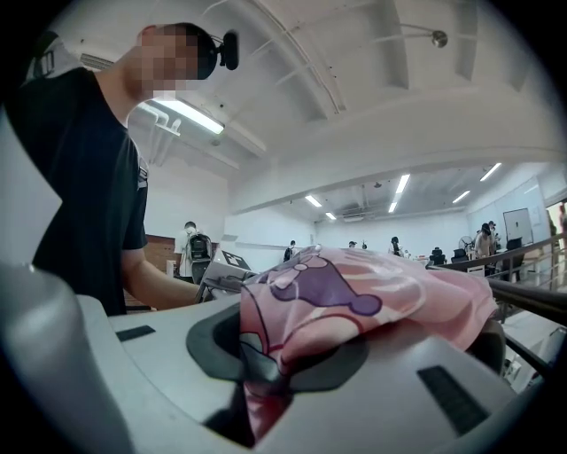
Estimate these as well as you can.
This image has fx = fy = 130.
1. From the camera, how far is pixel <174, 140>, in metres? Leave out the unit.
1.984
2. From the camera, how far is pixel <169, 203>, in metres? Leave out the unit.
2.082
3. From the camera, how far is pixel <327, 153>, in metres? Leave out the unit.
1.844
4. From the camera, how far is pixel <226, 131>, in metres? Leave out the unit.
1.875
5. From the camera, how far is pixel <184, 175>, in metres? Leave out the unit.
2.296
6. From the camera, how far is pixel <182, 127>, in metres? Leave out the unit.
1.726
